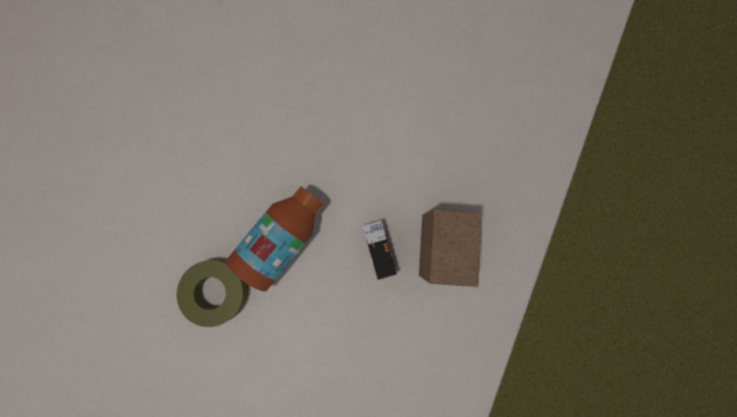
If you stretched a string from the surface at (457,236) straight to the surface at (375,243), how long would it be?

around 3.5 in

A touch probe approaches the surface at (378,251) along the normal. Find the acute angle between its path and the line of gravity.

around 0°

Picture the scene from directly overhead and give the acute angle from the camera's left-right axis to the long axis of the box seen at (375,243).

around 74°

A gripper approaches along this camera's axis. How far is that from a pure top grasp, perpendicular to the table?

around 5°

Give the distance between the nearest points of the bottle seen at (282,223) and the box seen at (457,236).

around 4.0 in

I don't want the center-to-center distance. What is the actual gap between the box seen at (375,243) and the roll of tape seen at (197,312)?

around 5.2 in

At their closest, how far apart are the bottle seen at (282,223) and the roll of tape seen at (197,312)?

around 0.2 in

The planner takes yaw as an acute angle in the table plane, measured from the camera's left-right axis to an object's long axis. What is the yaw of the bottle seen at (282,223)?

around 51°

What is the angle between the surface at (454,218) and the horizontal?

around 0°

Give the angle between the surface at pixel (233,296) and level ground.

around 0°

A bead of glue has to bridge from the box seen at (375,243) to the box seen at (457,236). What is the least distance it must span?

around 0.9 in

